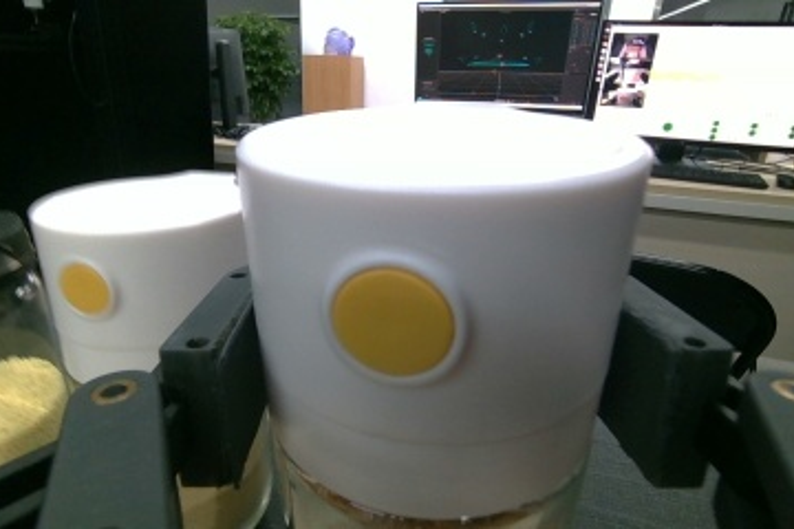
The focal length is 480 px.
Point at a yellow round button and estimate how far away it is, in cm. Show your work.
Position in the image: (393, 314)
Edge pixels: (336, 293), (449, 349)
Size in the image = √((449 − 336)² + (349 − 293)²) = 126 px
True size ≈ 1.5 cm
Distance from the camera = focal length × true size ÷ size in the image = 480 × 1.5 ÷ 126 = 5.7 cm
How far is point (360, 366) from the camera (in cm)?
6.2
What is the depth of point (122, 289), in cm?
11.9
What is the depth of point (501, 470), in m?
0.068
